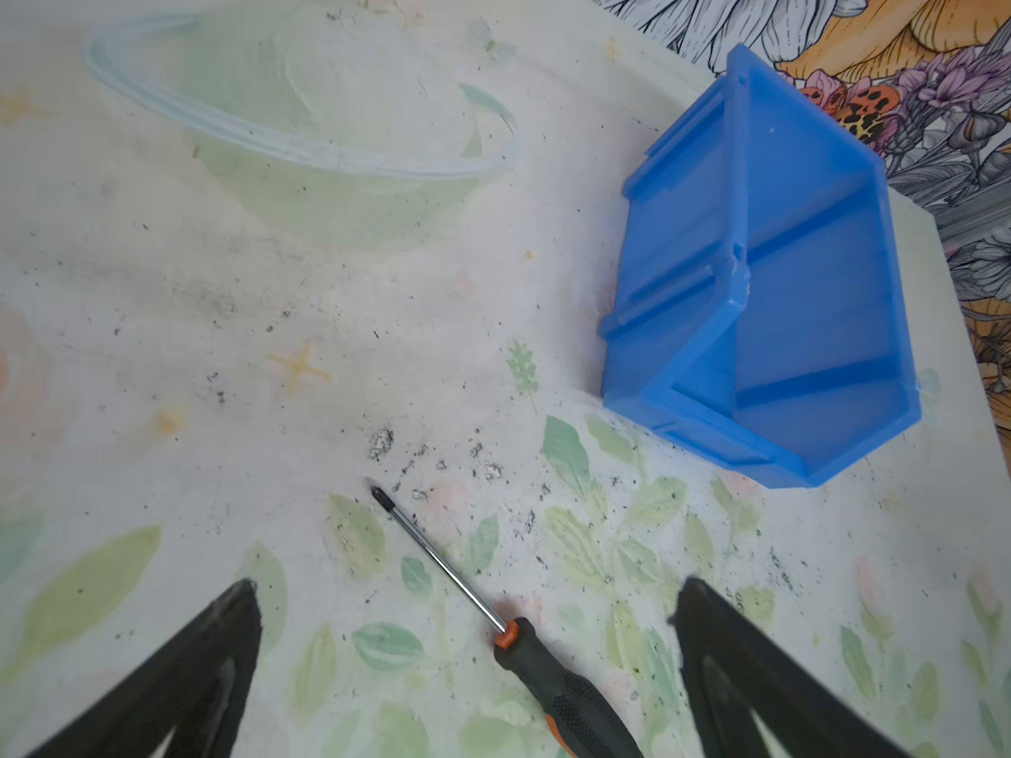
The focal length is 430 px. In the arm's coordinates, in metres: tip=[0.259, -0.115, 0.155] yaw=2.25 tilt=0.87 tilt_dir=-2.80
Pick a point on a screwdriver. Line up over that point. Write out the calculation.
Screwdriver: at (588, 730)
Going straight down, the gripper lands at: (363, 565)
Gap right in the image ≈ 0.113 m
Gap up in the image ≈ -0.073 m
Image right, in the arm's axes = (cos(yaw), sin(yaw)) = (cos(2.25), sin(2.25)) = (-0.628, 0.778)
Image up, in the arm's axes = (-sin(yaw), cos(yaw)) = (-0.778, -0.628)
Move = gap right × image right + gap up × image up = 0.113 × (-0.628, 0.778) + (-0.073) × (-0.778, -0.628) = (-0.014, 0.134) m
Target = tip + move = (0.259, -0.115) + (-0.014, 0.134) = (0.245, 0.019) m
Length of the move = √((-0.014)² + 0.134²) = 0.135 m
Already lined up (within 0.02 m)? 0.135 ≥ 0.02, so no
